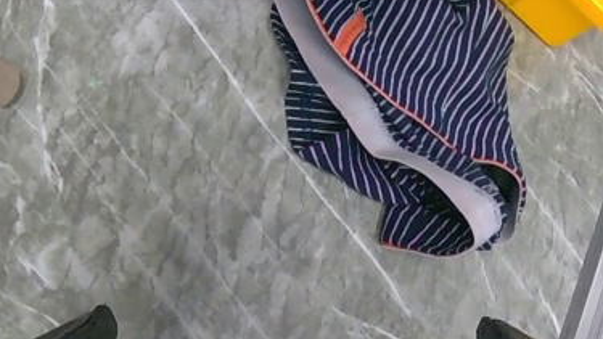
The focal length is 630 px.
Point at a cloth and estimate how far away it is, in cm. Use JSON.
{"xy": [397, 73], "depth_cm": 36.4}
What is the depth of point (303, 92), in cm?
36.0
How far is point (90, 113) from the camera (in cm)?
32.0
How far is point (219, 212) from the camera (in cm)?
33.6
